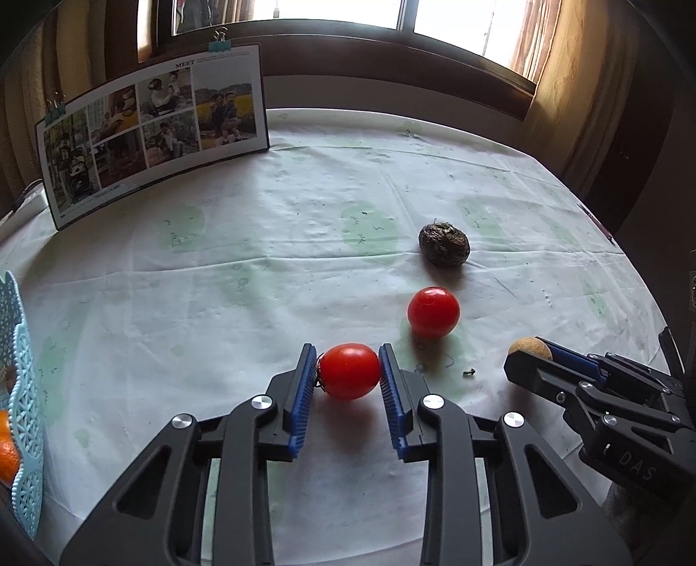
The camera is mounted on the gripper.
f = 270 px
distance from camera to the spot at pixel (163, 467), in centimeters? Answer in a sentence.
The distance from the camera to the spot at pixel (163, 467) is 4.8 cm.
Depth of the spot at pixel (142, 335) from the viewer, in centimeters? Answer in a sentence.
The spot at pixel (142, 335) is at a depth of 12.4 cm.
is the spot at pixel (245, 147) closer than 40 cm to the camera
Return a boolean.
true
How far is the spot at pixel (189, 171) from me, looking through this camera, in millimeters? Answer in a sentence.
From the viewpoint of this photo, the spot at pixel (189, 171) is 245 mm away.
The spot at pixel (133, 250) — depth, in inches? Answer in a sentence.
The z-distance from the camera to the spot at pixel (133, 250) is 6.5 in.
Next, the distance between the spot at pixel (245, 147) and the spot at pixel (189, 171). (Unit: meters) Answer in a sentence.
In the real scene, the spot at pixel (245, 147) and the spot at pixel (189, 171) are separated by 0.071 m, point to point.
